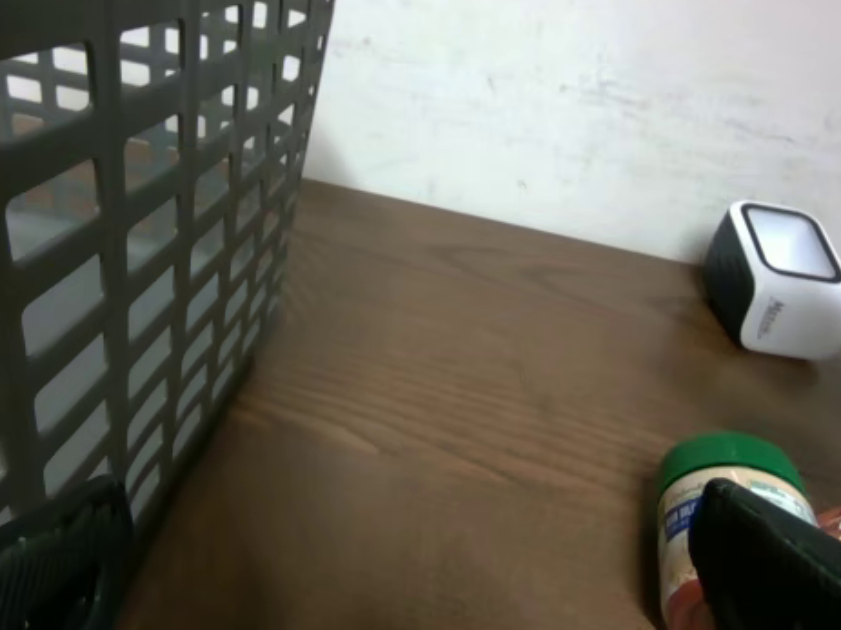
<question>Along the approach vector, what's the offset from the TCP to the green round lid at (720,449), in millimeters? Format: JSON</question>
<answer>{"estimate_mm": 150}</answer>
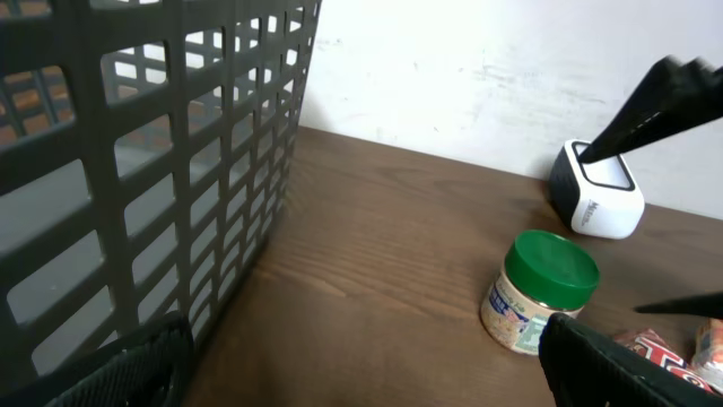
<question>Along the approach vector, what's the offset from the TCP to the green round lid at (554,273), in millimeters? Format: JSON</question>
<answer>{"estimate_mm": 144}</answer>
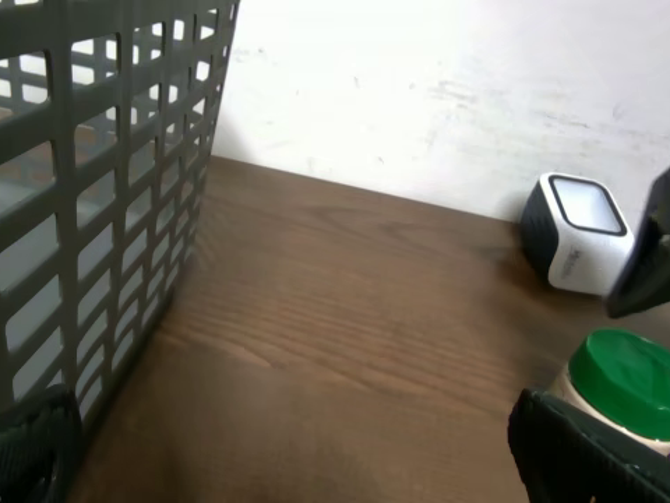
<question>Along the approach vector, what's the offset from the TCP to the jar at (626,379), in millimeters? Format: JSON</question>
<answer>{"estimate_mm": 122}</answer>
